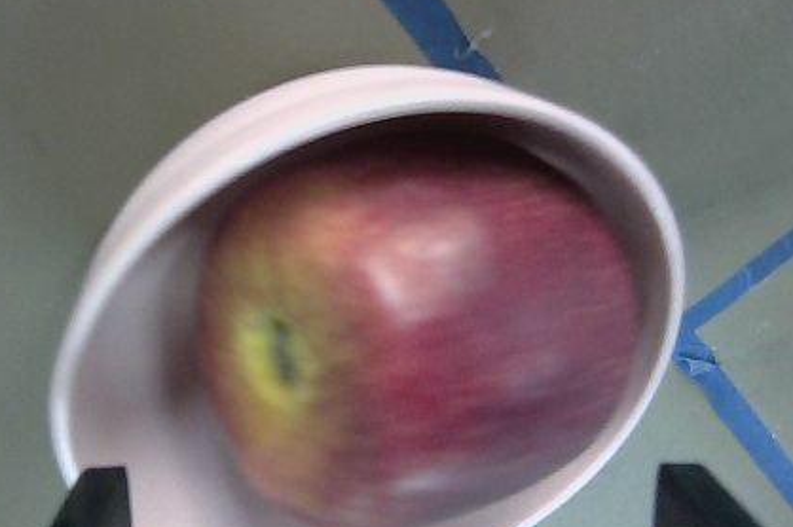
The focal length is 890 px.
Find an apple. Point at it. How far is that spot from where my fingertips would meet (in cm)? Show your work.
Where the fingertips would meet: at (388, 492), depth: about 15.9 cm
Apple: at (420, 309), depth: about 14.9 cm
Forward = object depth - fingertip depth = 14.9 - 15.9 = -1.0 cm
Right of the fingertips: about 0.5 cm
Down from the fingertips: about -3.3 cm
Total distance = sqrt(forward^2 + right^2 + down^2) = sqrt((-1.0)^2 + 0.5^2 + (-3.3)^2) = 3.5 cm
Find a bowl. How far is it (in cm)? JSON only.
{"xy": [129, 404], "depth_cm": 19.8}
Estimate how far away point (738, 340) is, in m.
0.268
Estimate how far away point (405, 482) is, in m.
0.157
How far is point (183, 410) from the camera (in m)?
0.207
